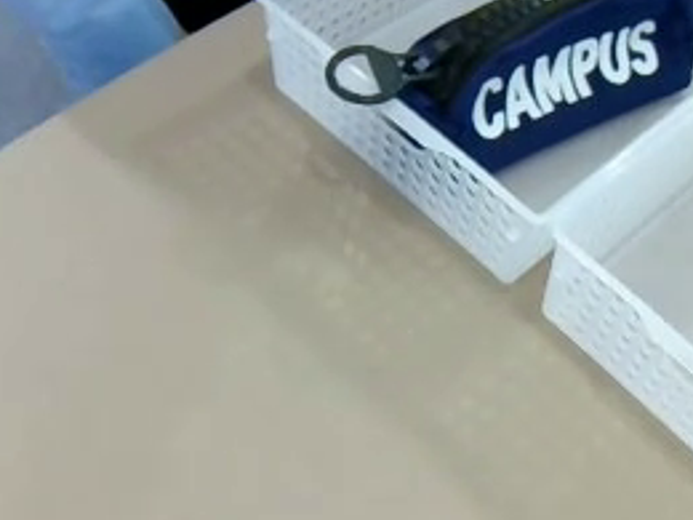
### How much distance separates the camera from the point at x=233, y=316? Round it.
About 50 centimeters

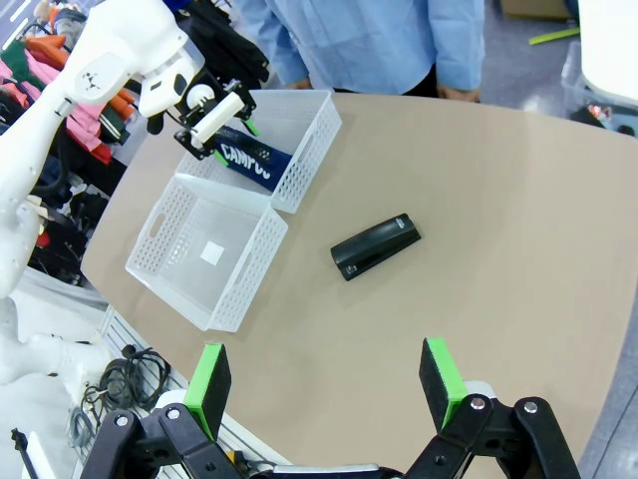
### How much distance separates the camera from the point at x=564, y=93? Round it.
About 125 centimeters

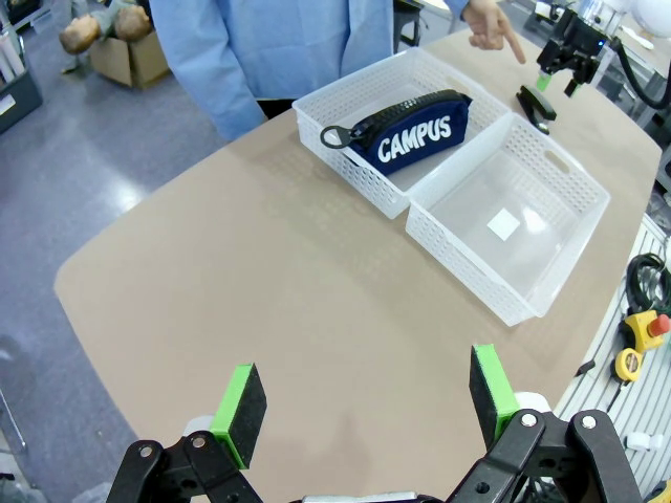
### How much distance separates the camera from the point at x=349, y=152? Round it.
About 47 centimeters

